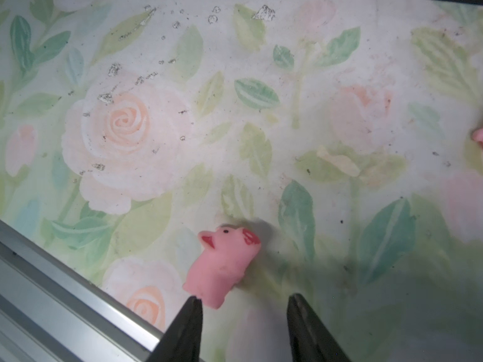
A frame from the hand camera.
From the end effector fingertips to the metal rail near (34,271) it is 17 centimeters.
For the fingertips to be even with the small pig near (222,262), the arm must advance 2 centimeters.
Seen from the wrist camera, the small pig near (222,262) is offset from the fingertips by 1 centimeter left.
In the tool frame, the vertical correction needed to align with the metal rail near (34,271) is 4 centimeters down.
